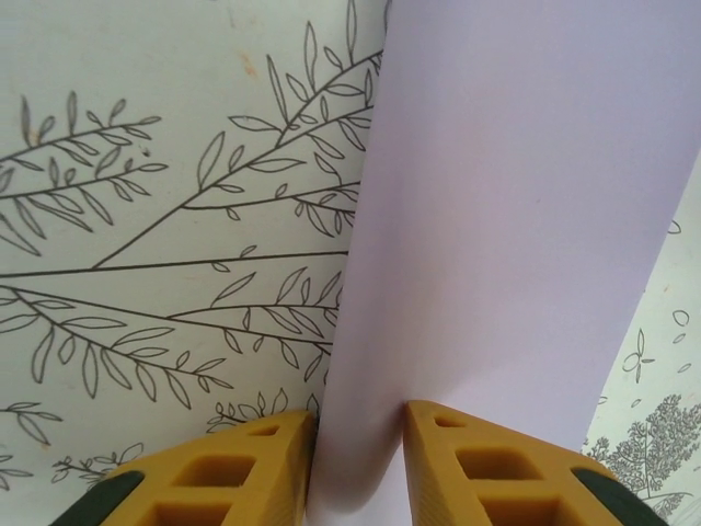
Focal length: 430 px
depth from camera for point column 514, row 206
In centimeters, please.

Maybe 9.2 centimetres.

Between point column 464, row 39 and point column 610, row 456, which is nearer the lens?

The closer one is point column 464, row 39.

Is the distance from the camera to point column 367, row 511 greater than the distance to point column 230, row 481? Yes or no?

yes

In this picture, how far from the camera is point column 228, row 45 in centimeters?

Depth: 6.2 centimetres.

